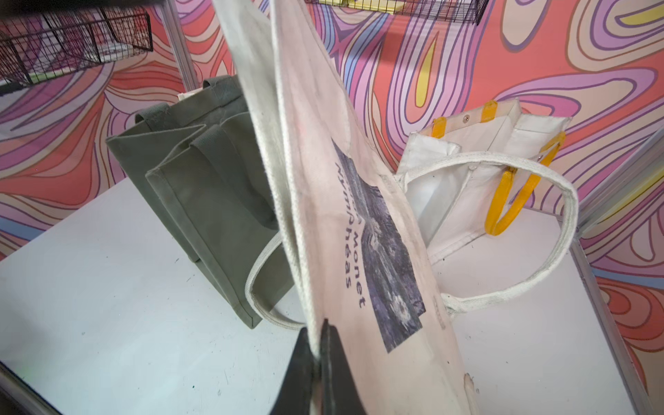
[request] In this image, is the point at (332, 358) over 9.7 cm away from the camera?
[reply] Nope.
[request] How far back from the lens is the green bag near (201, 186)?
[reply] 26.7 cm.
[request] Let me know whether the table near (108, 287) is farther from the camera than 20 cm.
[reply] Yep.
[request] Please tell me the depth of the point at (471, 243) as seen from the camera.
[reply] 53.2 cm.
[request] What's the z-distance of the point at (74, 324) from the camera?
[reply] 39.9 cm.
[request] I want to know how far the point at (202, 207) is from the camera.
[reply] 27.9 cm.
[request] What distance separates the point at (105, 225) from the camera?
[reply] 54.4 cm.
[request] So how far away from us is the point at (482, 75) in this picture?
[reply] 52.4 cm.
